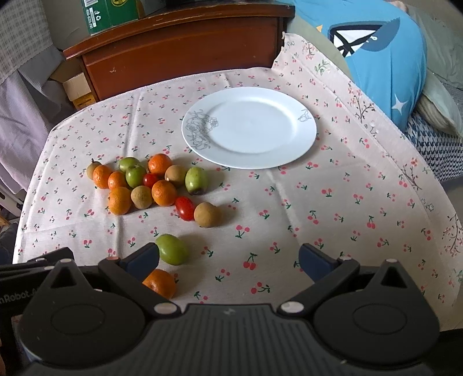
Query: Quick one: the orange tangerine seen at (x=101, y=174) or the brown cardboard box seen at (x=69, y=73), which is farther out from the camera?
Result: The brown cardboard box.
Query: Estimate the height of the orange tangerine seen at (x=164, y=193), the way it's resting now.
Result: 0.025 m.
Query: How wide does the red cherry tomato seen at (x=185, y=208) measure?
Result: 0.022 m.
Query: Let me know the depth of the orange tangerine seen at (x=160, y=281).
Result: 0.176 m.
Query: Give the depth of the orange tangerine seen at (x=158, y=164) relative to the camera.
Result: 0.259 m.
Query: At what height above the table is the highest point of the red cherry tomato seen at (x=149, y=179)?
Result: 0.021 m.
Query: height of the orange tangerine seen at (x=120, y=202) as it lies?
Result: 0.026 m.
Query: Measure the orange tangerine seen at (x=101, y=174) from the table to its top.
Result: 0.028 m.
